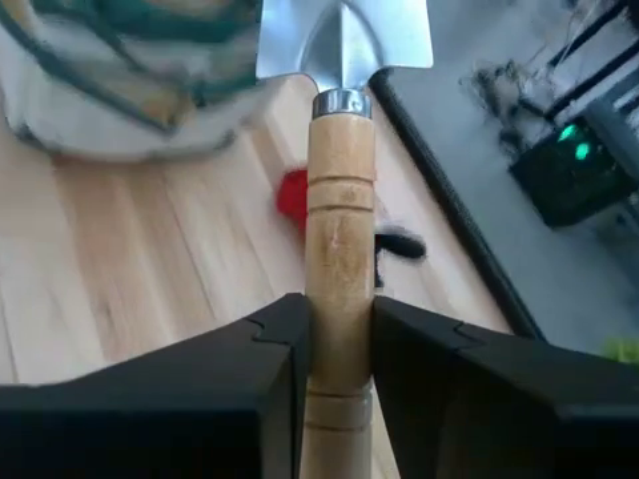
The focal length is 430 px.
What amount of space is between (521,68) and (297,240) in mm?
4172

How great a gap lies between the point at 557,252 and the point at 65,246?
3.007 meters

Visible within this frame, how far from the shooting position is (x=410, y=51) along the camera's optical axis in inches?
4.95

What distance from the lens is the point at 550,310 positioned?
241.2 centimetres

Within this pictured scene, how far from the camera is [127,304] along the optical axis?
274 millimetres

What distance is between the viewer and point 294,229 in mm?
387

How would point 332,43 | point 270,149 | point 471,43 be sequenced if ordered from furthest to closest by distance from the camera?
point 471,43, point 270,149, point 332,43

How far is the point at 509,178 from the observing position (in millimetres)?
2940

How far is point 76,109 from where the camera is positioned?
24.1 cm

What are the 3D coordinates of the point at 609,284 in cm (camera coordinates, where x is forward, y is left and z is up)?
(292.7, -190.9, -29.5)

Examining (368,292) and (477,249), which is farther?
(477,249)

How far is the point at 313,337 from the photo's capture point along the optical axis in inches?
3.72

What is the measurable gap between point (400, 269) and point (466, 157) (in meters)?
2.529

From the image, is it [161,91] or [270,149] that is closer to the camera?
[161,91]

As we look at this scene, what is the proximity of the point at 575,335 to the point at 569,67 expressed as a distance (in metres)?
2.257

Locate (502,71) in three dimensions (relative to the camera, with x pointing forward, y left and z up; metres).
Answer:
(3.724, -1.544, 1.425)

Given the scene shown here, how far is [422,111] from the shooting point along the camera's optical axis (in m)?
2.736
